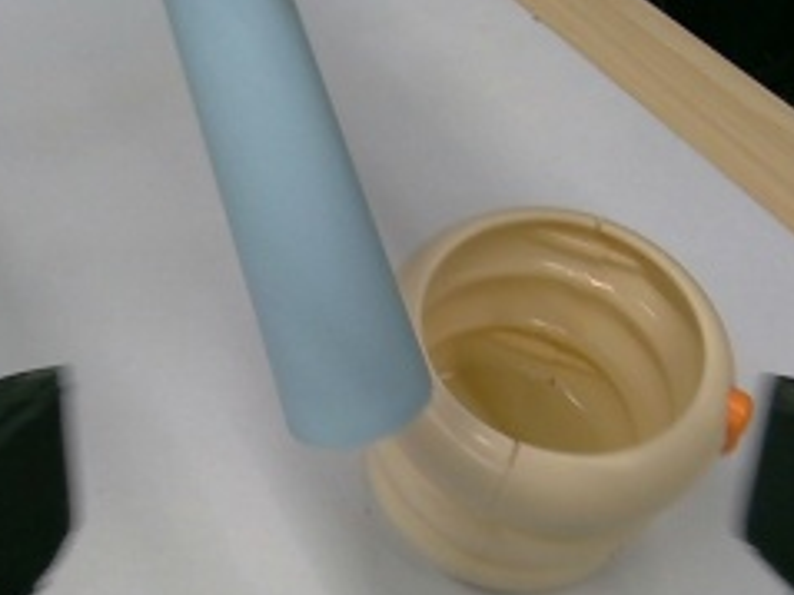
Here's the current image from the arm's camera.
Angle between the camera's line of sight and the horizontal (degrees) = 55
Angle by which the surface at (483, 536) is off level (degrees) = 89
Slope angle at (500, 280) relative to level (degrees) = 70
